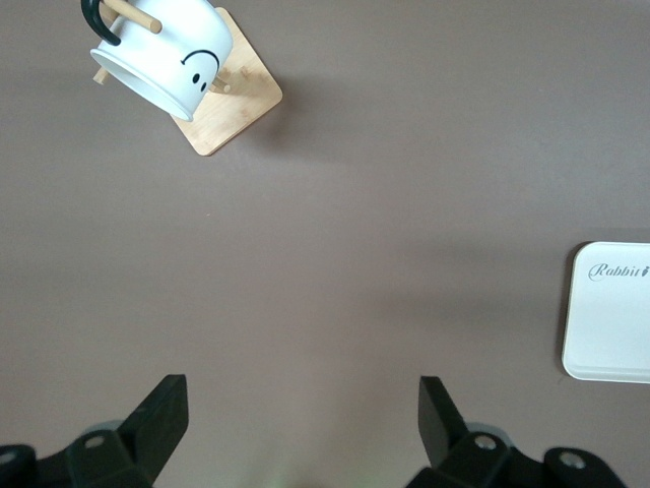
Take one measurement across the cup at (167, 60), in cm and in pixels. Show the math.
Actual span ≈ 10.7 cm
Opposite edges: (95, 60), (224, 60)
Apparent span = 224 − 95 = 129 px
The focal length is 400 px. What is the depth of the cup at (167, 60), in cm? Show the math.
Depth = focal length × actual span / apparent span = 400 × 10.7 / 129 = 33.2 cm
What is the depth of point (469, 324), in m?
0.63
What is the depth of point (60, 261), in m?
0.66
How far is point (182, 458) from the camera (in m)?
0.69
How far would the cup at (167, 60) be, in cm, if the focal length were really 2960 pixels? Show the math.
Depth = focal length × actual span / apparent span = 2960 × 10.7 / 129 = 245.5 cm
